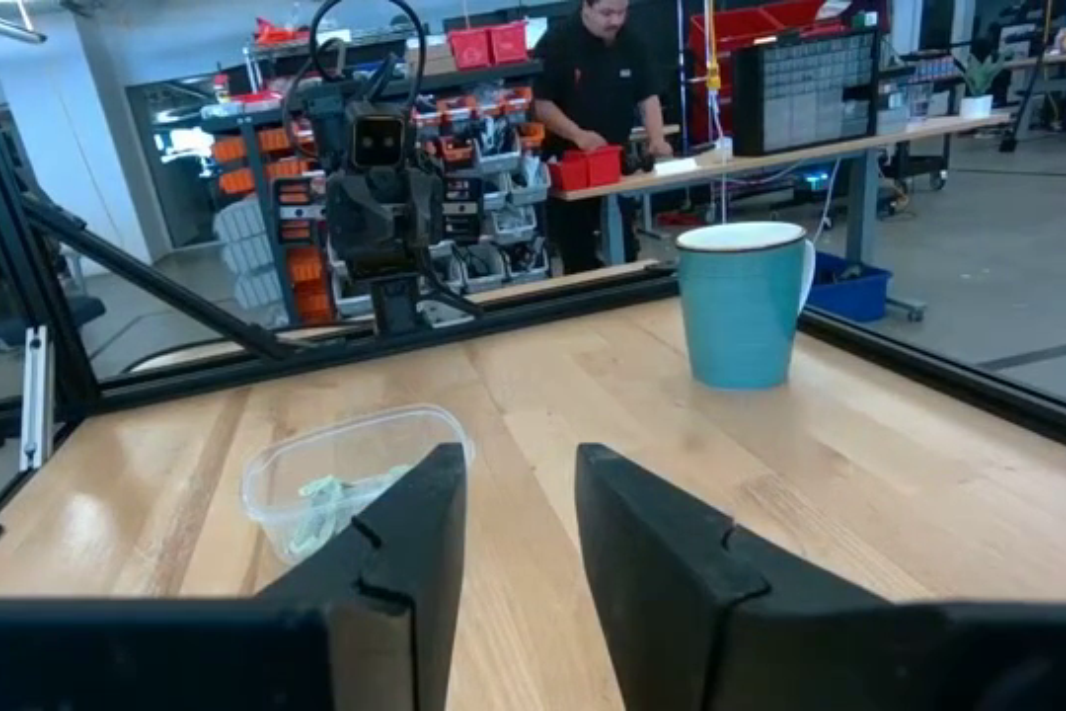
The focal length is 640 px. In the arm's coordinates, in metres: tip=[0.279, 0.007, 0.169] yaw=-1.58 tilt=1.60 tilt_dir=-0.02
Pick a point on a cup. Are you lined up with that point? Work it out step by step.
Cup: at (749, 259)
Going straight down, the gripper lands: below the picture
Gap right in the picture ~ 0.196 m
Gap up in the picture ~ 0.367 m
Picture right, in the arm's axes = (cos(yaw), sin(yaw)) = (cos(-1.58), sin(-1.58)) = (-0.009, -1.000)
Picture up, in the arm's axes = (-sin(yaw), cos(yaw)) = (1.000, -0.009)
Move = gap right * picture right + gap up * picture up = 0.196 * (-0.009, -1.000) + 0.367 * (1.000, -0.009) = (0.365, -0.199) m
Target = tip + move = (0.279, 0.007) + (0.365, -0.199) = (0.644, -0.192) m
Length of the move = sqrt(0.365**2 + (-0.199)**2) = 0.416 m
Lined up (within 0.02 m)? 0.416 >= 0.02, so no
